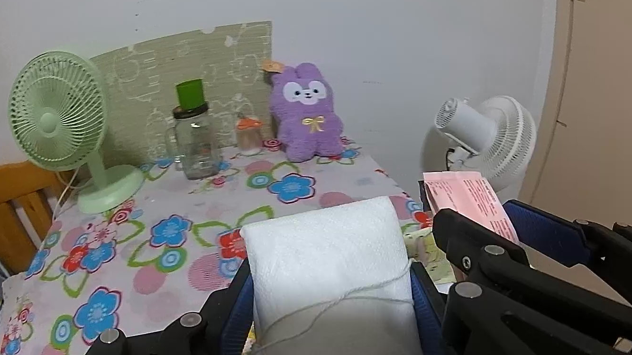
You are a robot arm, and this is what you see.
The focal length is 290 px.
### Which is closer to the camera if you compare the white fan and the purple plush?
purple plush

### width of the purple plush, in centimetres?
12.1

